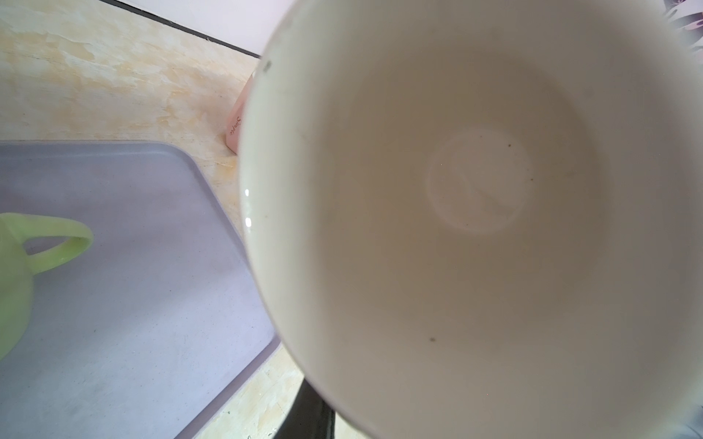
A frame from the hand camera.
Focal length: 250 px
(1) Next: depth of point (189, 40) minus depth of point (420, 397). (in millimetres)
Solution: The difference in camera distance, point (189, 40) minus point (420, 397), is 377 millimeters.
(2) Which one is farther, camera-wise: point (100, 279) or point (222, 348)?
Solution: Out of point (100, 279) and point (222, 348), the one further from the camera is point (222, 348).
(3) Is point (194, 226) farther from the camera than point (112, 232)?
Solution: Yes.
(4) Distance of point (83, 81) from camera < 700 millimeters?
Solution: Yes.
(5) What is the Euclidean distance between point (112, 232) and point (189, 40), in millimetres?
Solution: The real-world distance between point (112, 232) and point (189, 40) is approximately 375 millimeters.
